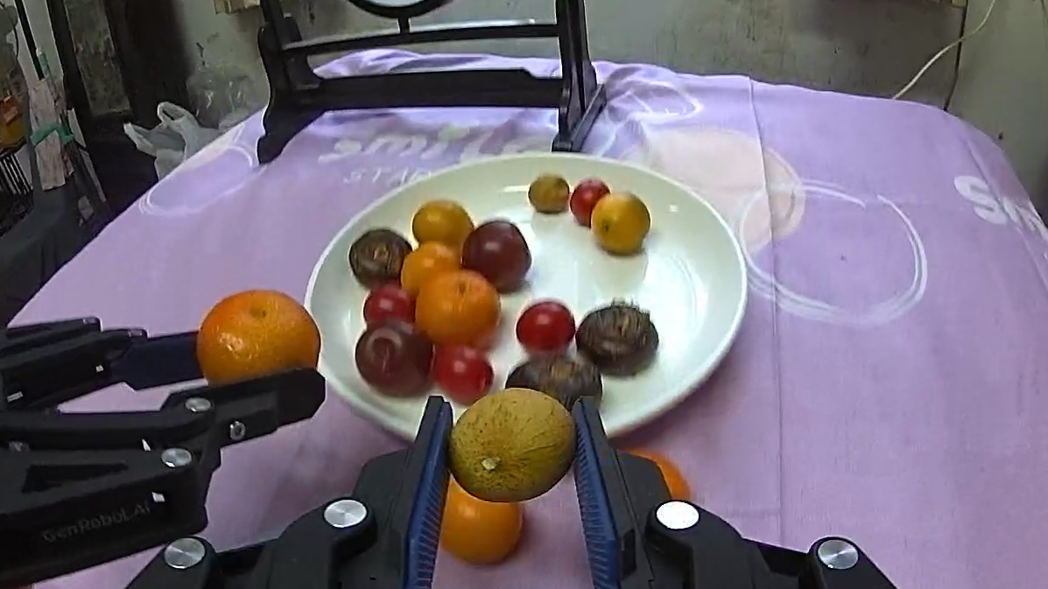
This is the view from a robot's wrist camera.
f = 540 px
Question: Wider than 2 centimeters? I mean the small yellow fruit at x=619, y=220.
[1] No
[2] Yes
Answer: 2

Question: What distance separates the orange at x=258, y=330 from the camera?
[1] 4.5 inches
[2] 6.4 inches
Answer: 2

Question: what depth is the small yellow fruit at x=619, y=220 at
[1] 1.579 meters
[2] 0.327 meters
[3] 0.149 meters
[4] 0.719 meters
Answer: 2

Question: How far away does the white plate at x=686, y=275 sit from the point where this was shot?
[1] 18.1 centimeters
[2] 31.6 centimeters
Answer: 2

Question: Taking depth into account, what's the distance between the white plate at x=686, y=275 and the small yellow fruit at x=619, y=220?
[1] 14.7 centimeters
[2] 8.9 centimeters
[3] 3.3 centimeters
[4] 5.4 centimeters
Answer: 4

